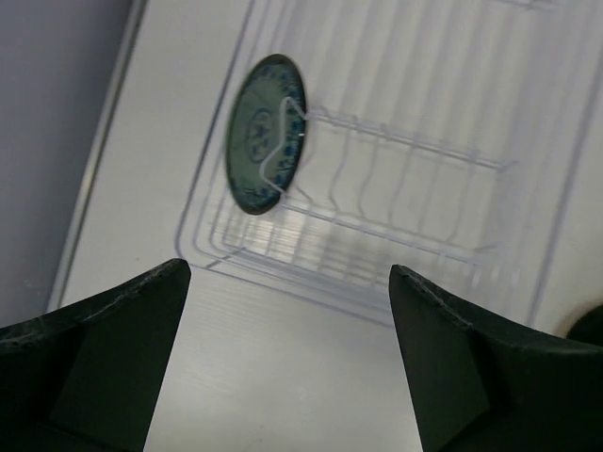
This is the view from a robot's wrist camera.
Q: Is the gap between the camera and the spot at column 184, row 179 smaller than 30cm? Return a boolean.
A: false
Q: What's the z-distance of the spot at column 507, row 27 from the camera (cm)? Round it. Use a full sentence.
A: The z-distance from the camera to the spot at column 507, row 27 is 42cm.
Q: What's the distance to the spot at column 531, row 84 from the camera position (cm)? Round it. Use a full sentence.
A: The camera sees the spot at column 531, row 84 at a depth of 42cm.
Q: Could you work out the distance between the spot at column 34, row 60 and the spot at column 531, row 84 (cm)? Round it. Use a full sentence.
A: The real-world distance between the spot at column 34, row 60 and the spot at column 531, row 84 is approximately 55cm.
Q: Of the spot at column 172, row 145 and the spot at column 433, row 343, which one is farther from the camera? Use a full sentence.
A: Given the spot at column 433, row 343 and the spot at column 172, row 145, the farther one from the lens is the spot at column 172, row 145.
Q: Range to the spot at column 34, row 60 (cm)? Round it. Use a full sentence.
A: The scene depth at the spot at column 34, row 60 is 39cm.
Q: Distance of the spot at column 172, row 145 relative to the spot at column 507, row 27 (cm)? Round it. Use a full sentence.
A: The vector from the spot at column 507, row 27 to the spot at column 172, row 145 has a length of 42cm.
